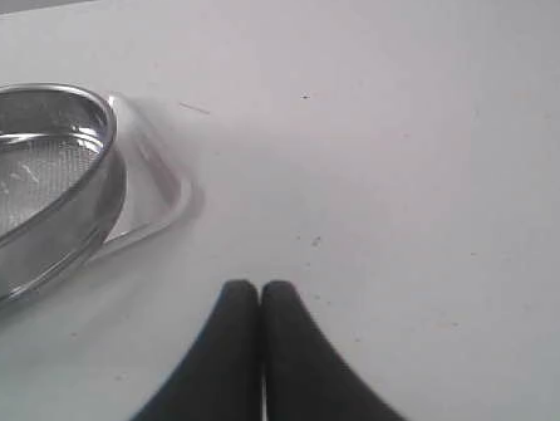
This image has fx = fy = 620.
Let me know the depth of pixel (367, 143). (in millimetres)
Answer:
Close to 420 millimetres.
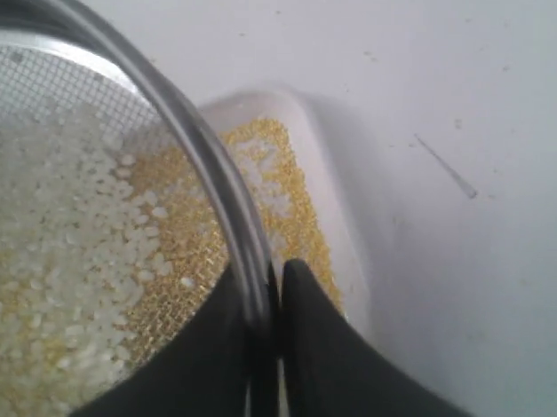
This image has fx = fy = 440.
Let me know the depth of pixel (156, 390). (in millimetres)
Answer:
Close to 66 millimetres.
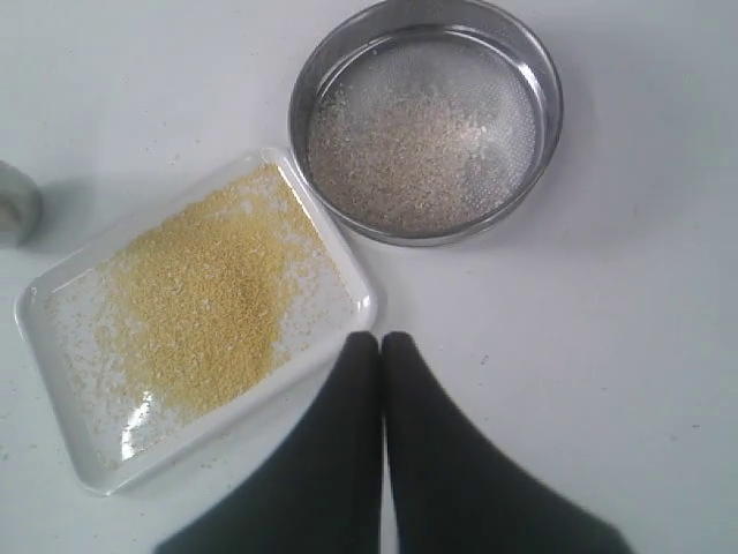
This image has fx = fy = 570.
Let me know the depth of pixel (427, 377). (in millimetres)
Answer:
Close to 106 millimetres.
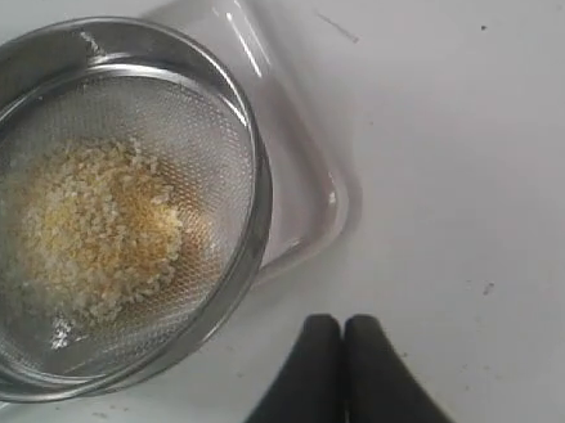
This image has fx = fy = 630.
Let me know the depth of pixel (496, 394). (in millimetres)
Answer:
Close to 318 millimetres.
